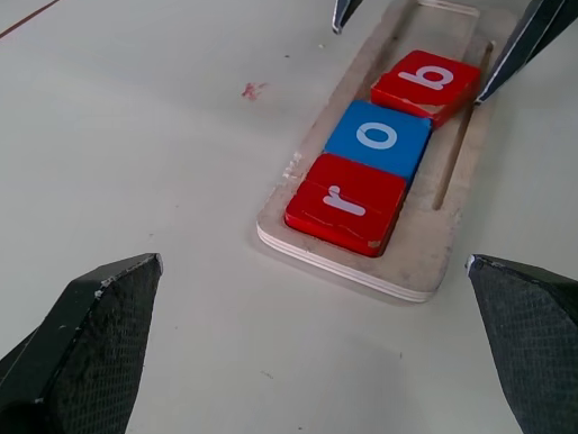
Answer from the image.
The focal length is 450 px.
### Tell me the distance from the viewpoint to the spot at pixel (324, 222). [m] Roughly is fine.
The camera is 0.14 m from the spot at pixel (324, 222).

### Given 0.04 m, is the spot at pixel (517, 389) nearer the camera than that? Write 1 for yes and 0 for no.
0

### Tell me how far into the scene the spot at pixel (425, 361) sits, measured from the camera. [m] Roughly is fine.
It's 0.12 m away.

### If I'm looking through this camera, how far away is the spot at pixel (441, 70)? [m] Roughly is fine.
The depth is 0.18 m.

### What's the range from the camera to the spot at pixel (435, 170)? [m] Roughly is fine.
0.16 m from the camera.

